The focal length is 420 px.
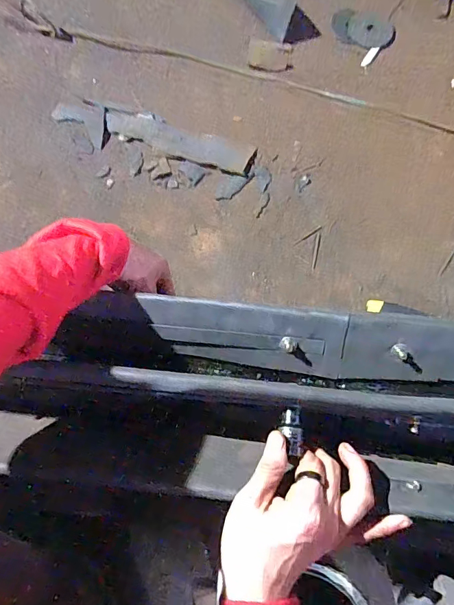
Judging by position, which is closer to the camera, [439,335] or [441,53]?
[439,335]

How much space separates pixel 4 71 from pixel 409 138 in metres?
0.777

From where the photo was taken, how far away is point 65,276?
340 millimetres

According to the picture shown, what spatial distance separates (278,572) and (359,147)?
0.694 meters

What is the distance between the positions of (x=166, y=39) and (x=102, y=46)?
0.409 feet

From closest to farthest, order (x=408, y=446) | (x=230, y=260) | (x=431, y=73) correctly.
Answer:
(x=408, y=446), (x=230, y=260), (x=431, y=73)

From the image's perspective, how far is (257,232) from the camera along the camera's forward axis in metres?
0.719

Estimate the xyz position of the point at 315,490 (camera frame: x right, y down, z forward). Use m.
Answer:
(0.066, 0.139, 0.307)

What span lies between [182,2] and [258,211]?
0.479 meters

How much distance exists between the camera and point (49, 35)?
2.603 ft

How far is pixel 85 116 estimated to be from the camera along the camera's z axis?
30.24 inches

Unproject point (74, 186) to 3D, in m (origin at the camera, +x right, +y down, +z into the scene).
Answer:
(-0.275, -0.209, 0.749)

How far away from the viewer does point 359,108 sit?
769 mm

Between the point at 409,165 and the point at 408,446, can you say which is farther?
the point at 409,165

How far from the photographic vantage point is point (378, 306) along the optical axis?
680 mm

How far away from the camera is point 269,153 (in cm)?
74.5

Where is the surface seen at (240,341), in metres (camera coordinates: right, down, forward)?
(0.013, 0.038, 0.404)

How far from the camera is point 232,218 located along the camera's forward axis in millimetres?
727

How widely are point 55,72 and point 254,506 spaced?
0.833m

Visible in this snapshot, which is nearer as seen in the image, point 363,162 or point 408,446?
point 408,446

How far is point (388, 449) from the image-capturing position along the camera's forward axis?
15.35 inches

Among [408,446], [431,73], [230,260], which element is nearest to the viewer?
[408,446]

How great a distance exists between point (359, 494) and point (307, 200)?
52.8cm
